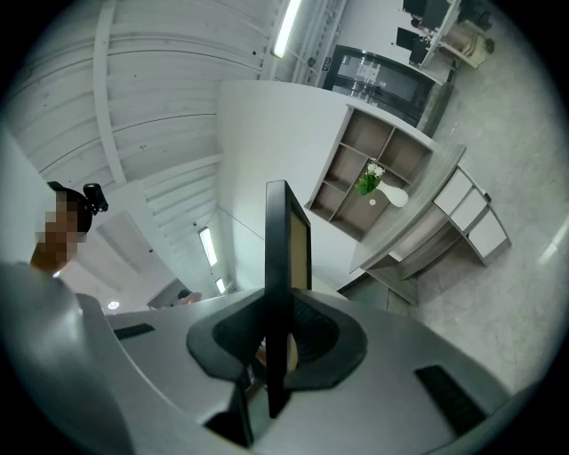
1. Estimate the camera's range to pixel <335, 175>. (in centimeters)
It's about 105.2 cm away.
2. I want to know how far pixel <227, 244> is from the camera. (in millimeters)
Around 3242 mm.
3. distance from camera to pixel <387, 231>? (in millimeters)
Its depth is about 714 mm.
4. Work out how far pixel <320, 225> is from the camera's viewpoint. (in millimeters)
Its depth is about 1411 mm.
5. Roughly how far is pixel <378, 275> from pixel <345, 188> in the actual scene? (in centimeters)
About 72.2 cm, straight-line.
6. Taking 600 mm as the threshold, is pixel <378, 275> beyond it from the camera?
Yes
